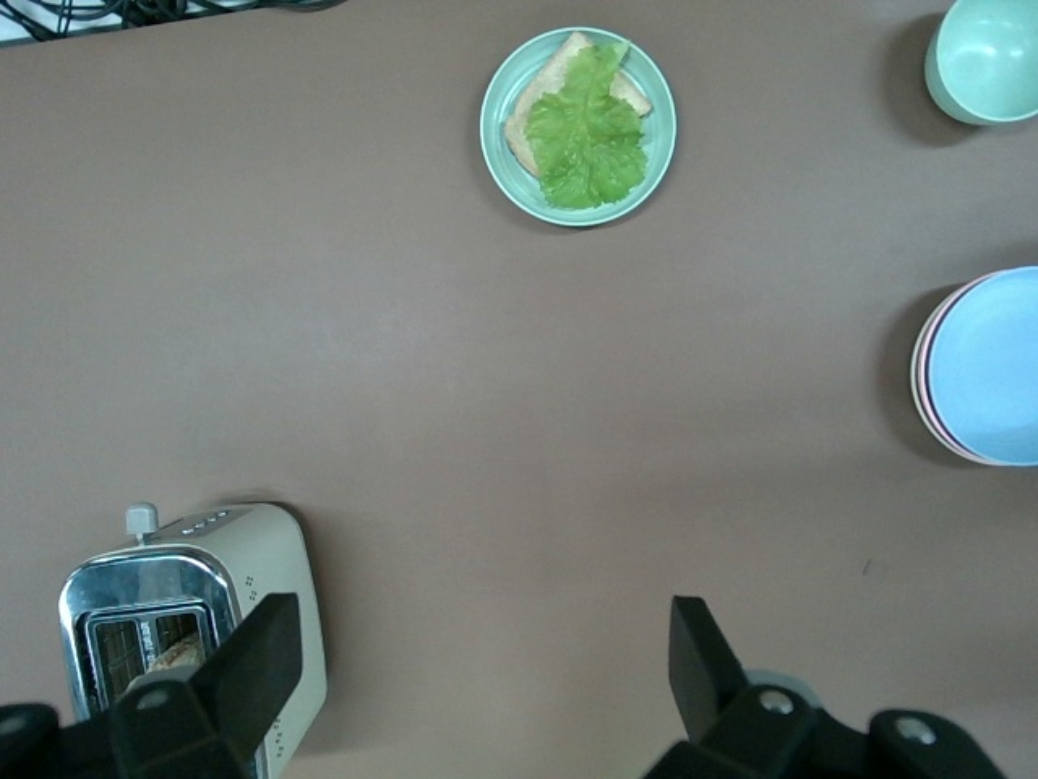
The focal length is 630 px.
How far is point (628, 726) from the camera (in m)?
0.70
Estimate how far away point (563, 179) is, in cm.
64.6
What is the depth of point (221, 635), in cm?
51.9
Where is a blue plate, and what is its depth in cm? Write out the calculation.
Pixel: (993, 365)
Edges: (982, 281), (982, 456)
Apparent span = 456 − 281 = 175 px
Physical span ≈ 17.9 cm
Distance = focal length × physical span / apparent span = 630 × 17.9 / 175 = 64.4 cm
